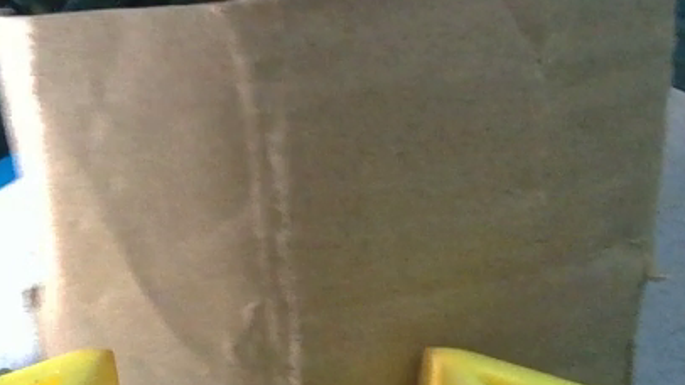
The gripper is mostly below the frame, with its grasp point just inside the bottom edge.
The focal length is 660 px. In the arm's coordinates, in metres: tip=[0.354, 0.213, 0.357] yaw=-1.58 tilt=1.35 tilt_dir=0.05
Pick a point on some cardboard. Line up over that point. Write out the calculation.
Cardboard: pixel (328, 171)
Where the gripper would land: (267, 382)
Gap right in the image ≈ 0.015 m
Gap up in the image ≈ 0.011 m
Image right, in the arm's axes = (cos(yaw), sin(yaw)) = (cos(-1.58), sin(-1.58)) = (-0.009, -1.000)
Image up, in the arm's axes = (-sin(yaw), cos(yaw)) = (1.000, -0.009)
Move = gap right · image right + gap up · image up = 0.015 · (-0.009, -1.000) + 0.011 · (1.000, -0.009) = (0.011, -0.015) m
Target = tip + move = (0.354, 0.213) + (0.011, -0.015) = (0.365, 0.198) m
Length of the move = √(0.011² + (-0.015)²) = 0.019 m
Lined up before the move (within 0.02 m)? 0.019 < 0.02, so yes
